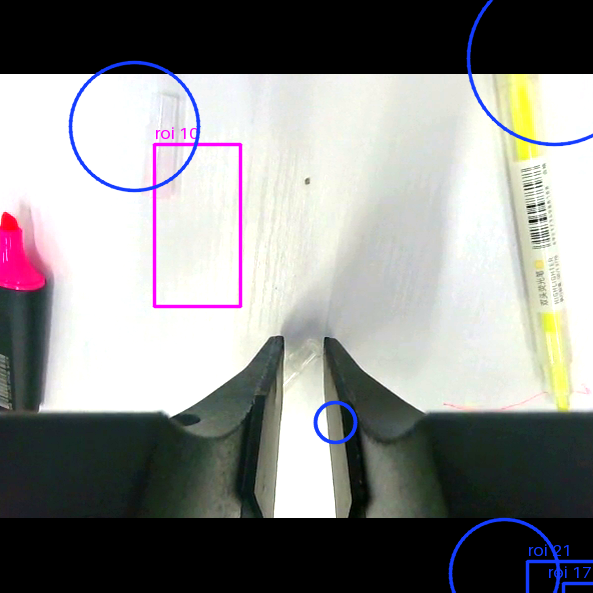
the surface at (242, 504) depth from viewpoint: 65mm
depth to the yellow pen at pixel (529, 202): 114mm
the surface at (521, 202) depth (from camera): 116mm
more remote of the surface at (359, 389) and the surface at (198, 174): the surface at (198, 174)
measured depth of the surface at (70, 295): 167mm
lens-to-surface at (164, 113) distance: 132mm
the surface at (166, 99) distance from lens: 130mm
